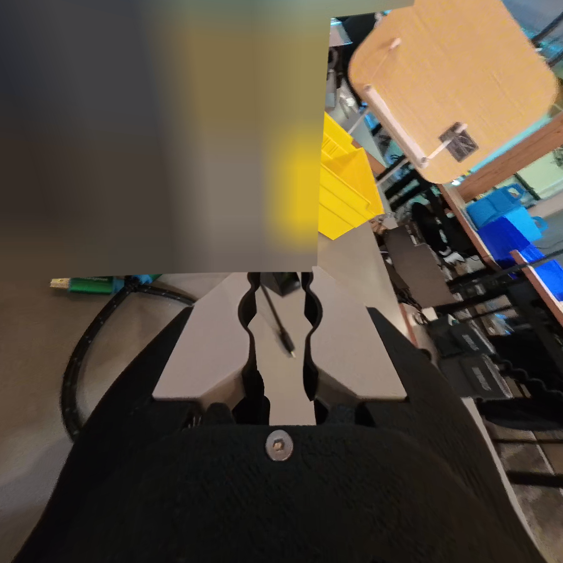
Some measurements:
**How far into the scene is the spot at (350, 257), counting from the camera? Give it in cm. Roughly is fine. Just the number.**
47

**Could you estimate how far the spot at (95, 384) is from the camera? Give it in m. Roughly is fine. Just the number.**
0.16

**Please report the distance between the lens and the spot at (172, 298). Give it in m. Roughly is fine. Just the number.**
0.21

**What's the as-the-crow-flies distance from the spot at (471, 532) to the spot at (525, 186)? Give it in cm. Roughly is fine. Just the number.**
631

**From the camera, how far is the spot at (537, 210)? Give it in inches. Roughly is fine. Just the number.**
116

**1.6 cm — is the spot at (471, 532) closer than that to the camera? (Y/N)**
N

